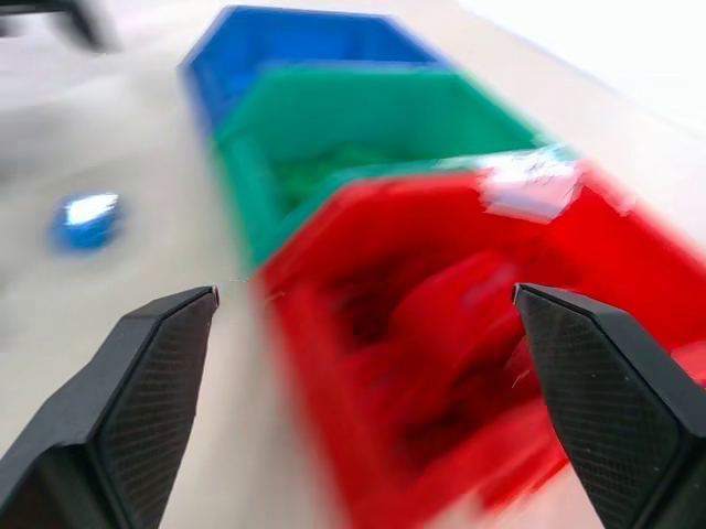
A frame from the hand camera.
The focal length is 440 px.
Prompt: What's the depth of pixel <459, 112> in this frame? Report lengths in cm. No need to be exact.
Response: 30

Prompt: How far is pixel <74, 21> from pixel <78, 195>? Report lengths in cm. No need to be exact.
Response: 11

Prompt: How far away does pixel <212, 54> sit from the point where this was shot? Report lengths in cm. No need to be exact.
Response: 34

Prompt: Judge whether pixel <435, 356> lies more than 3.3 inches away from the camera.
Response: yes

